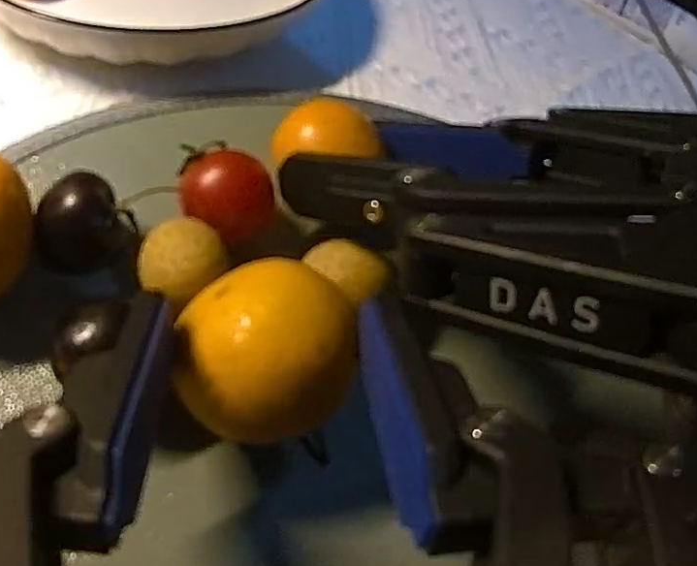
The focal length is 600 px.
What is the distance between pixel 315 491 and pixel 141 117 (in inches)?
5.46

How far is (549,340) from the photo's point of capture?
99 millimetres

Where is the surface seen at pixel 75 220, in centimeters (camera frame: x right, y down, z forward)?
(-7.0, -1.4, 14.1)

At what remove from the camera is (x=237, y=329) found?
0.118 meters

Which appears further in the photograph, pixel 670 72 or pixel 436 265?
pixel 670 72

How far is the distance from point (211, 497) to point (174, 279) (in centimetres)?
5.5

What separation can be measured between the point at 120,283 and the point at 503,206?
10.4 cm

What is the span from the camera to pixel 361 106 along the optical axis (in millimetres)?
232

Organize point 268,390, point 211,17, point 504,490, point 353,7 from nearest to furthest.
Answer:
point 504,490 < point 268,390 < point 211,17 < point 353,7

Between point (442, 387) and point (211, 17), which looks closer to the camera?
point (442, 387)

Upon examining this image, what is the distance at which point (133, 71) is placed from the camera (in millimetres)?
211

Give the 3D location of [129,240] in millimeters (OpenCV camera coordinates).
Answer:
(-60, -11, 156)

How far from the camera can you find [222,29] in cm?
19.2

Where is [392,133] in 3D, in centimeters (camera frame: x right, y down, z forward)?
(1.4, -4.7, 18.6)

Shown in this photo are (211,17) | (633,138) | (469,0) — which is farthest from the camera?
(469,0)

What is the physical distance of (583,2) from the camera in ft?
1.171

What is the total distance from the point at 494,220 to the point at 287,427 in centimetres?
5.9

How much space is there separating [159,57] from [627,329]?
0.179 meters

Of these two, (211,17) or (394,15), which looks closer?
(211,17)

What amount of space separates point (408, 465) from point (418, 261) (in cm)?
4.0

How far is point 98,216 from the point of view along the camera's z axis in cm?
14.4

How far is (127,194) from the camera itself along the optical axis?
176mm

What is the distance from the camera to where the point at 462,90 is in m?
0.262
